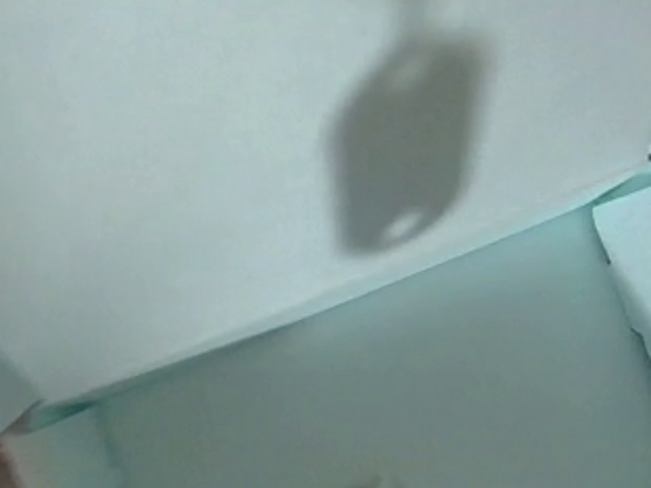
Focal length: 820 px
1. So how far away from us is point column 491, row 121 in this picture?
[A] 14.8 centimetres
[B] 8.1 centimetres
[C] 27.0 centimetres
A
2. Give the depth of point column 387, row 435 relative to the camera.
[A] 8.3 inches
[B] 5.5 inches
A
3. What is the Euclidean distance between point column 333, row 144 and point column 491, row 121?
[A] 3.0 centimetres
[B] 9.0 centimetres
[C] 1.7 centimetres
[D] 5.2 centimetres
A
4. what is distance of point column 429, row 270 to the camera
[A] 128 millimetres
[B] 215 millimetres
B
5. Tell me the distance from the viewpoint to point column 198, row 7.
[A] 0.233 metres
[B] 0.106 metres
B
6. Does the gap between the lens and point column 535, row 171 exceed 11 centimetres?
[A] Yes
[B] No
A
